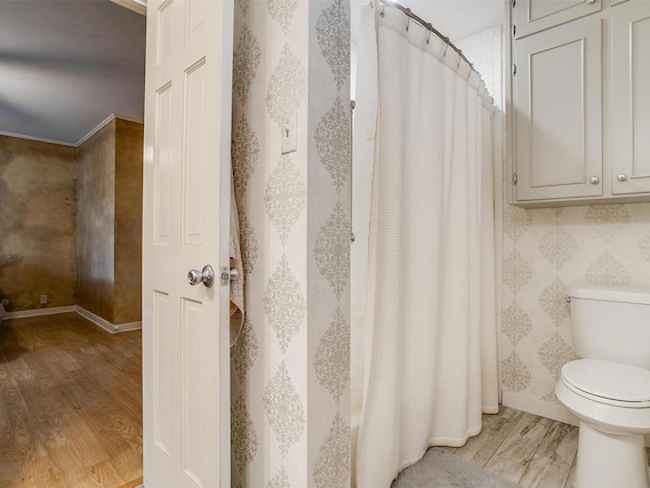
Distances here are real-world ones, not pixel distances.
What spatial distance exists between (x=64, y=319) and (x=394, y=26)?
5.35 m

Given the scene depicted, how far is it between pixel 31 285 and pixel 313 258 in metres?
5.52

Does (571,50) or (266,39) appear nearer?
(266,39)

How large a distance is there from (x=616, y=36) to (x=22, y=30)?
3.50m

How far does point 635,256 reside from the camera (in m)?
1.74

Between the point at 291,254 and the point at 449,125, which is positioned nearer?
the point at 291,254

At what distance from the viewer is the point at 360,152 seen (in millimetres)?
1404

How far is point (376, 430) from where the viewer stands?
1356 millimetres

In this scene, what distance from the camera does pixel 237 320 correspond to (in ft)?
3.91

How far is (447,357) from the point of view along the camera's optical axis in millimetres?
1753

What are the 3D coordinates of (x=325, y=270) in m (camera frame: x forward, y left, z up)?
(1.03, 0.00, -0.08)

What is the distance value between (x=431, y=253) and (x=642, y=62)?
4.05 feet

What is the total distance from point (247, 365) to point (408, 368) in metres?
0.75

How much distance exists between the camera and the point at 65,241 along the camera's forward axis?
5117 millimetres

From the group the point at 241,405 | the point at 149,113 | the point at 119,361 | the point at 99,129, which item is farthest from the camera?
the point at 99,129

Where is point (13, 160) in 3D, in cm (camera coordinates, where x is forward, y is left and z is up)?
(471, 407, 109)

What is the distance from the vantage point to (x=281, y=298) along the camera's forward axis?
105 cm

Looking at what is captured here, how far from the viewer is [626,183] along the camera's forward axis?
154cm

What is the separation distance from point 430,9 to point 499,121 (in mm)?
798

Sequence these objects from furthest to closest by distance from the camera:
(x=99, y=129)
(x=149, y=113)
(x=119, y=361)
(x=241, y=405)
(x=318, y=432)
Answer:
(x=99, y=129) > (x=119, y=361) > (x=149, y=113) > (x=241, y=405) > (x=318, y=432)

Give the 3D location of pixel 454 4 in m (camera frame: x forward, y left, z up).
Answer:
(1.99, -0.74, 1.38)

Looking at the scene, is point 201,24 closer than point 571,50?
Yes

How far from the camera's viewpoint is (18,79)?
3.15 meters
